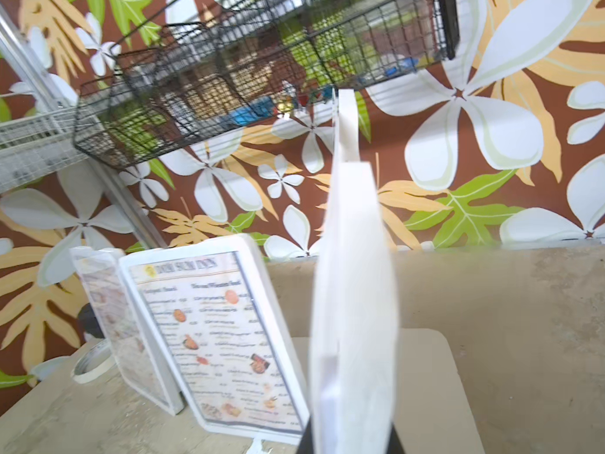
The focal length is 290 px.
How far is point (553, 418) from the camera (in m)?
0.260
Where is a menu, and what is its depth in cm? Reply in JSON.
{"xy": [195, 291], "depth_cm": 28.2}
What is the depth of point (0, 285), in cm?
58.0
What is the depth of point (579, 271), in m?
0.375
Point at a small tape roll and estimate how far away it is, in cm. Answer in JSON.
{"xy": [84, 375], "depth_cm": 52.2}
